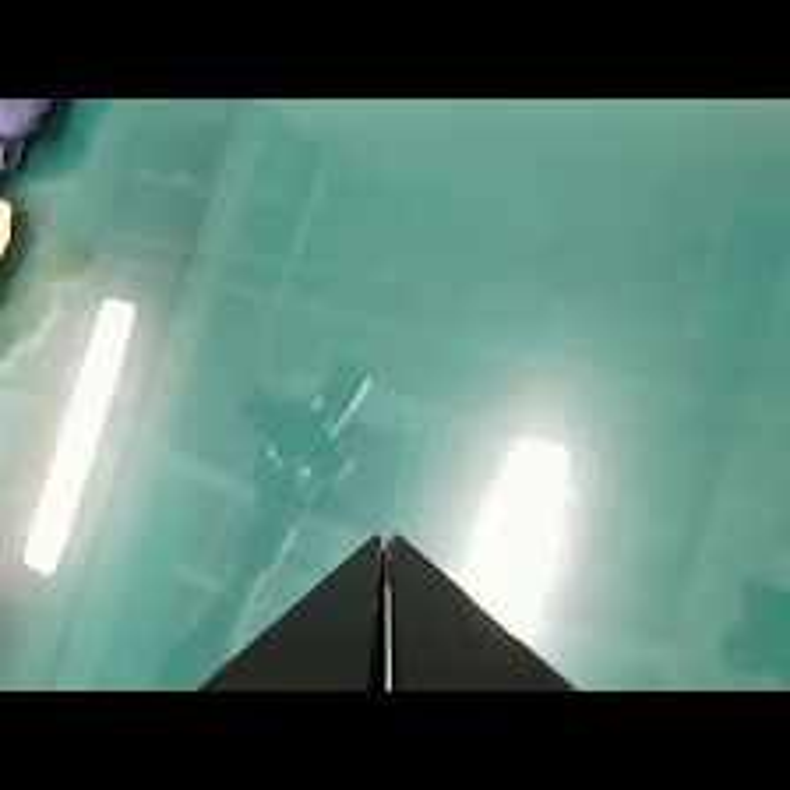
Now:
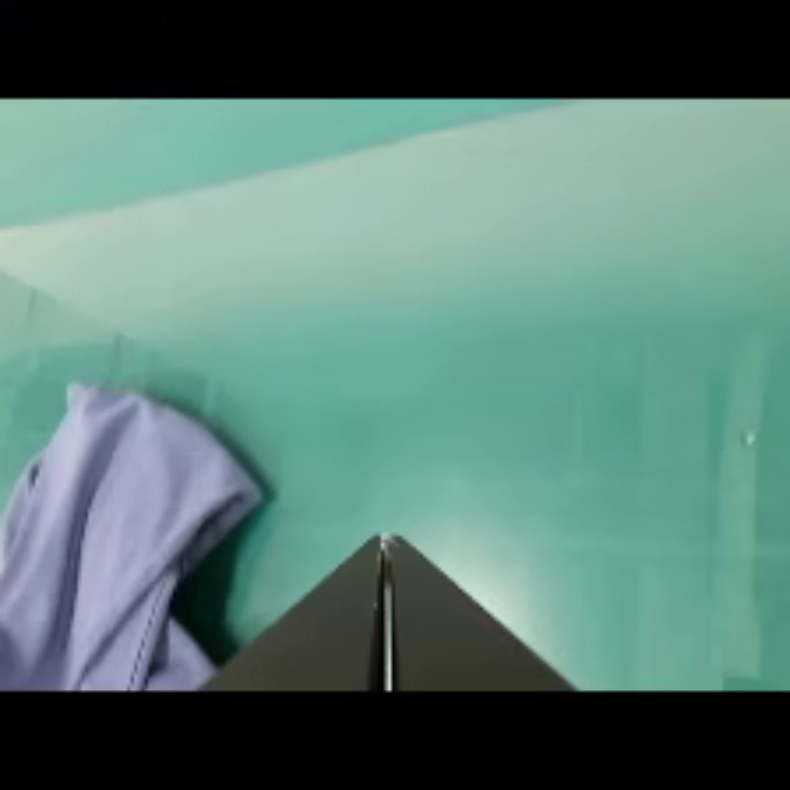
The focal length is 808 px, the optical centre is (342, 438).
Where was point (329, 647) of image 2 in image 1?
on the gripper
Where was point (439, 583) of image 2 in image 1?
on the gripper
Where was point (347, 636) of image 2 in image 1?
on the gripper
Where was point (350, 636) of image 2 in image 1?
on the gripper
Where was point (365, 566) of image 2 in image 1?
on the gripper
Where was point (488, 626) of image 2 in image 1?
on the gripper
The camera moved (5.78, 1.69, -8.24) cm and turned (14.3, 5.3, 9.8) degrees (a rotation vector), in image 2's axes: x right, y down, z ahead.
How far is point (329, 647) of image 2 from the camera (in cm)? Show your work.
Same point in image 1: it moves with the camera, so can't triangulate
Depth ≈ 11.6 cm
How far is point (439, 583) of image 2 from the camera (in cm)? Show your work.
Same point in image 1: it moves with the camera, so can't triangulate
Depth ≈ 14.3 cm
